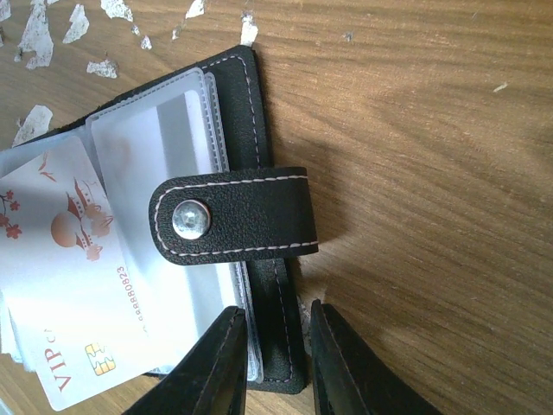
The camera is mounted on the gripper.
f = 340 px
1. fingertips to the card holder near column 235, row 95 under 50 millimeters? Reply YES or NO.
NO
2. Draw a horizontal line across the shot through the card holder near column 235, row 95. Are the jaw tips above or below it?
below
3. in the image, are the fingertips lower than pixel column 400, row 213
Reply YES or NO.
YES
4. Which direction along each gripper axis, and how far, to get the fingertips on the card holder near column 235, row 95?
left: 13 millimeters, then up: 58 millimeters, then forward: 32 millimeters
